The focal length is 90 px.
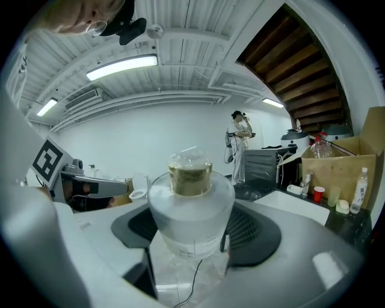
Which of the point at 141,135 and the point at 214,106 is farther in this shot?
the point at 214,106

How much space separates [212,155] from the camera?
2489 millimetres

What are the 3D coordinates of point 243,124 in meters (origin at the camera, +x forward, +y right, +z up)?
(2.664, 1.652, 0.942)

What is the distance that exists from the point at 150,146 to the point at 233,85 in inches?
98.36

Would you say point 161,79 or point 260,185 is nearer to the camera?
point 260,185

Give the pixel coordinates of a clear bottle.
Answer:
[191, 205]

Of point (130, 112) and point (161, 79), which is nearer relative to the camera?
point (161, 79)

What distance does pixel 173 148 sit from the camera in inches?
90.24

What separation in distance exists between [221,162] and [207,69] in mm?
2345

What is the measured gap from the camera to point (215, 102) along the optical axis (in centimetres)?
248.1

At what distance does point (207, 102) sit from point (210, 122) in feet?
2.022

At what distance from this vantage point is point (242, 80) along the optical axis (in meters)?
1.762

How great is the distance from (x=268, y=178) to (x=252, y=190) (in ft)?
1.448

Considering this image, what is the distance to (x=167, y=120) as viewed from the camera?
2258 millimetres

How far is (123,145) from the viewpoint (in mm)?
2060

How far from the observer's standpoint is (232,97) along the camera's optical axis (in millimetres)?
2489

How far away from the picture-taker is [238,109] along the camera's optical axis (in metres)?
2.642

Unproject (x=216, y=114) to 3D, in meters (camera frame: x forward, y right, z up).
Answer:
(2.499, 0.697, 1.147)
